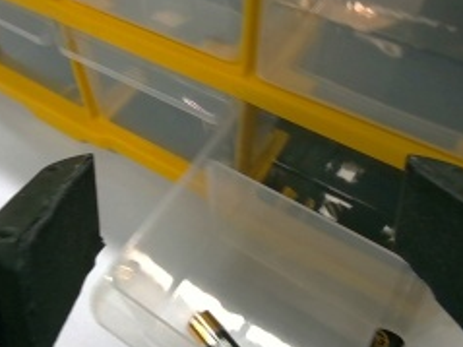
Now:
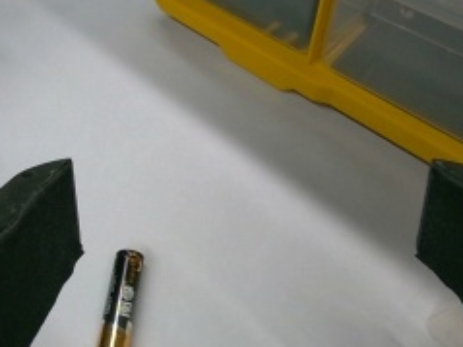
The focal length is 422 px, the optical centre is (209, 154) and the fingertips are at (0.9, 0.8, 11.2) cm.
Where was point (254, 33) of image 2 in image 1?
[51, 96]
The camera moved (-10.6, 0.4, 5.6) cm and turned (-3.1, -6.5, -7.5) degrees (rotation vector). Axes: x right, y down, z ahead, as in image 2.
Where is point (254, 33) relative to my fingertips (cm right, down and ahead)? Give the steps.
Match in image 1: (51, 96)
Lens distortion: small
With the camera's turn undone = (51, 96) rotated by (3.1, 6.5, 7.5) degrees = (112, 58)
Disparity in x = 112 − 254 = -142 px
Pixels from centre = 112 − 209 = -97 px
Depth = (focal length × move right − pixels from centre × move ahead) ÷ disparity = (422 × (-10.6) − (-97) × 5.6) ÷ (-142) = (-4473.2 − (-543.2)) ÷ (-142) = -3930 ÷ (-142) = 27.7 cm
Right of the camera = (x − centre x) × depth ÷ focal length = (254 − 209) × 27.7 ÷ 422 = 3.0 cm
Down from the camera = (y − centre y) × depth ÷ focal length = (33 − 154) × 27.7 ÷ 422 = -7.9 cm
From the fingertips = (right, down, depth) − fingertips = (3.0, -7.9, 27.7) − (0.9, 0.8, 11.2) = (2.1, -8.7, 16.5) cm
Between the fingers? no
